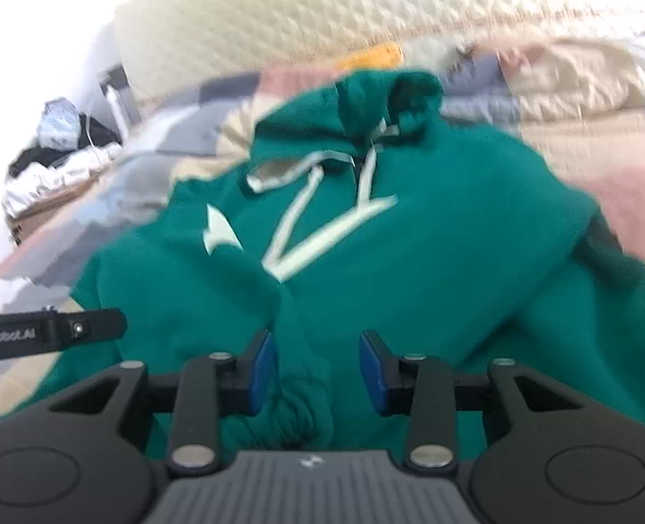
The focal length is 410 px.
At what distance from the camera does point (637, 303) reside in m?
0.196

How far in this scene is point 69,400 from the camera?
0.070 metres

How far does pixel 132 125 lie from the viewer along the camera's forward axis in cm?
126.7

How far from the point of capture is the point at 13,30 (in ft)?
3.451

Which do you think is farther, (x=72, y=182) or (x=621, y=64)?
(x=72, y=182)

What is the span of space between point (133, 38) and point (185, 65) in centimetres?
22.9

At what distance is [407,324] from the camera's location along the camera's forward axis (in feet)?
0.827

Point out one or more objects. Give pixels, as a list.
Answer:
- bunched green cuff (300, 409)

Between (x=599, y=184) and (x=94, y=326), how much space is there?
0.480 metres

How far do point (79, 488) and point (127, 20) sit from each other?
4.555 ft

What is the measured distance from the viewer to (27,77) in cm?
115.1

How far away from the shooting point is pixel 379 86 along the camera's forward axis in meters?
0.508

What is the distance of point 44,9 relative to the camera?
42.66 inches

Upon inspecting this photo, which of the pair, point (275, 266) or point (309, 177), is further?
point (309, 177)

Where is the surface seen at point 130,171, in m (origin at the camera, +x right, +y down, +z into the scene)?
(-0.408, -0.190, 0.778)

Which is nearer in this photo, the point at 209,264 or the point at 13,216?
the point at 209,264

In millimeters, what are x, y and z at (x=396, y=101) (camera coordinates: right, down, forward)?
(102, -219, 520)

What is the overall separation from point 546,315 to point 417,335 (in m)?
0.080
